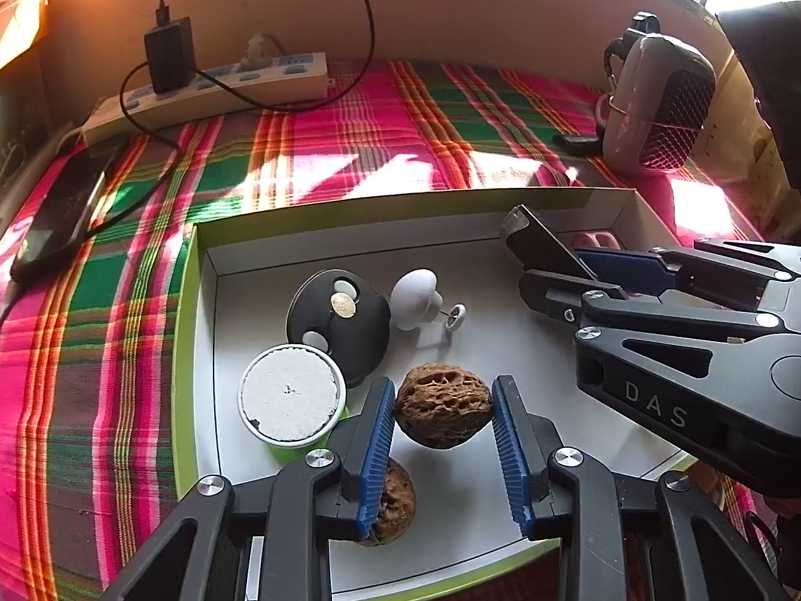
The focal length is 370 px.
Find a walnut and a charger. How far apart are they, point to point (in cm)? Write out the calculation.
Walnut: pixel (442, 403), depth ≈ 10.4 cm
Charger: pixel (170, 52), depth ≈ 20.4 cm
Gap in the image plane ≈ 34.0 cm
Depth gap = 20.4 − 10.4 = 10.0 cm
Total distance = √(gap in the image plane² + depth gap²) = √(34.0² + 10.0²) = 35.4 cm
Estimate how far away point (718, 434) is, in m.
0.061
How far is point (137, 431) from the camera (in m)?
0.105
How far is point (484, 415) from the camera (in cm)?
10.8
